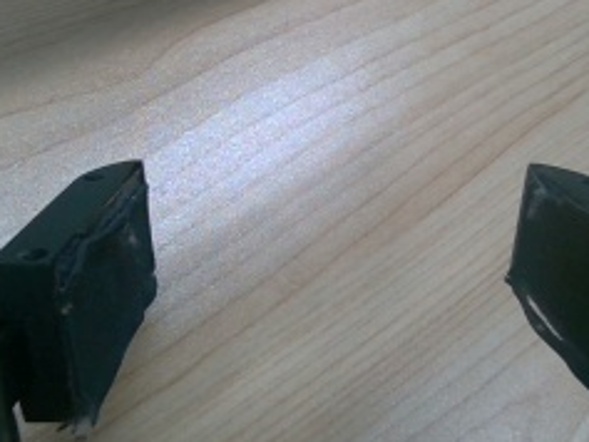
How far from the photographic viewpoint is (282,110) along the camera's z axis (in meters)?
0.144

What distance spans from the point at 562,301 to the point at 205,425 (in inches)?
2.89

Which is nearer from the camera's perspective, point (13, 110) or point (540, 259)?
point (540, 259)

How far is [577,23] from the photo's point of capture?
19.4 centimetres

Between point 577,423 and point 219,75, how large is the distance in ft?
0.426

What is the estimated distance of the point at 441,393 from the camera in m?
0.131

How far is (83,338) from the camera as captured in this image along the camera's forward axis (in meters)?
0.075

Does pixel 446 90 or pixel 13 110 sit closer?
pixel 13 110

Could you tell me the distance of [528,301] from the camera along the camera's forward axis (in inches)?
3.93

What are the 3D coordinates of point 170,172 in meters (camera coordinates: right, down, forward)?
(-0.030, -0.012, 0.129)

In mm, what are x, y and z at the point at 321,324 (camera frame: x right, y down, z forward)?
(6, 24, 127)

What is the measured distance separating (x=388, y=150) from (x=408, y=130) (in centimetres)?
1.0

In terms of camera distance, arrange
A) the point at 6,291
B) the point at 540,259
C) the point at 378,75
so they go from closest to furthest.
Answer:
the point at 6,291 → the point at 540,259 → the point at 378,75

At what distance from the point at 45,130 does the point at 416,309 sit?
0.098m

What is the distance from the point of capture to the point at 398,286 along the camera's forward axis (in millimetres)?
137

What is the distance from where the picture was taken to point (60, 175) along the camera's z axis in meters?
0.121

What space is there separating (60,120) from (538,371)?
13.4cm

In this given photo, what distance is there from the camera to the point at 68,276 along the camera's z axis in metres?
0.071

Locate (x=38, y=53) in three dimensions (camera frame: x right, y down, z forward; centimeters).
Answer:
(-6.2, -4.0, 12.9)

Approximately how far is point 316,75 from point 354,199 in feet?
0.125

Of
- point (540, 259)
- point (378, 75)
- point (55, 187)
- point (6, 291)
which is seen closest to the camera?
point (6, 291)

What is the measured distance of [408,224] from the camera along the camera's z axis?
14.4 centimetres
